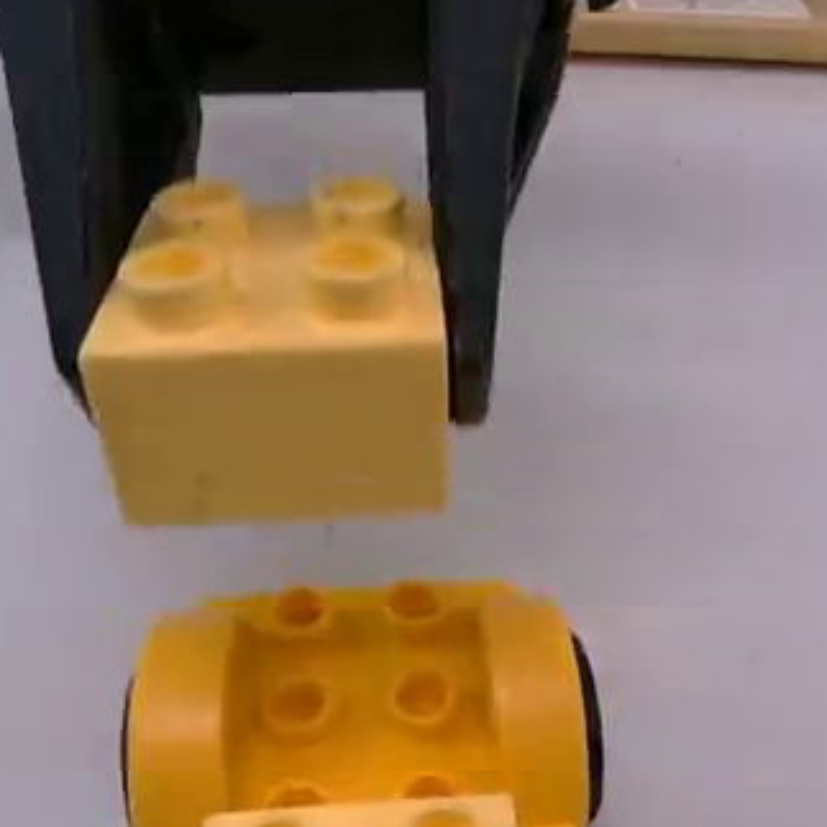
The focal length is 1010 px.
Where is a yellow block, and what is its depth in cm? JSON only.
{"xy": [277, 436], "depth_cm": 9.1}
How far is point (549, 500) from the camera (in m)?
0.194
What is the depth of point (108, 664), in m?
0.164
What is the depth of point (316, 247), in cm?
9.8
